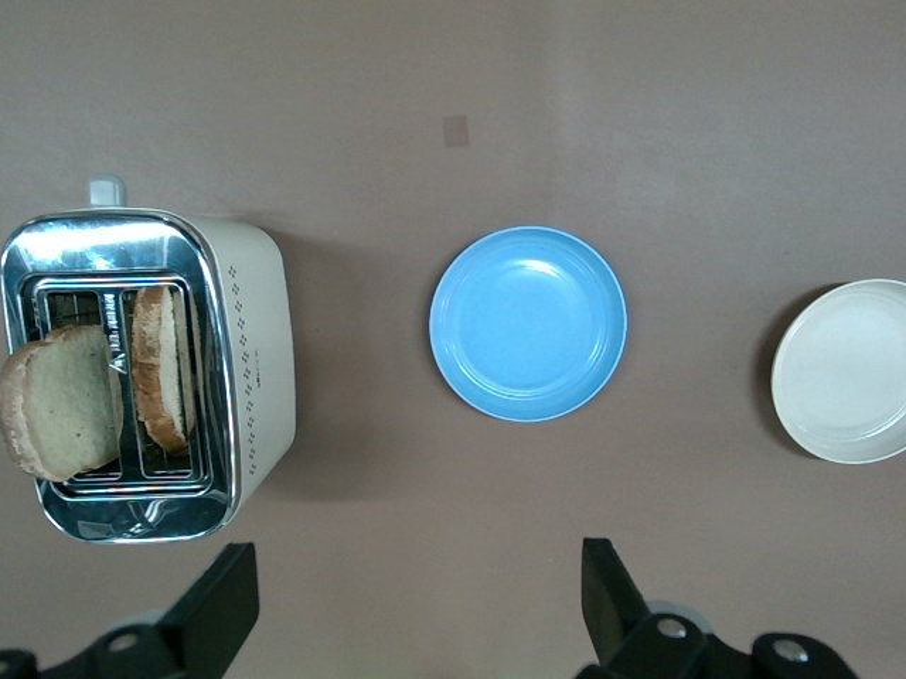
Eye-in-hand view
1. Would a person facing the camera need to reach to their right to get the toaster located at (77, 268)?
Yes.
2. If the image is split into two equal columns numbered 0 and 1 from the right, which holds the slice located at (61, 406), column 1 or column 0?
Column 1.
